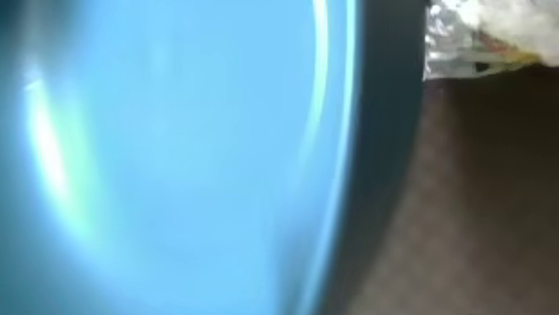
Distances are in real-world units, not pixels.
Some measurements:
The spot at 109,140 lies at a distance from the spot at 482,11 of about 36cm.
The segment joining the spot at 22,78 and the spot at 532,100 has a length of 36cm.
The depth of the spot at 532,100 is 44cm.
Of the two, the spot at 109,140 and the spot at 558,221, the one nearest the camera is the spot at 109,140.
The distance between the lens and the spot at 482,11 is 46cm.
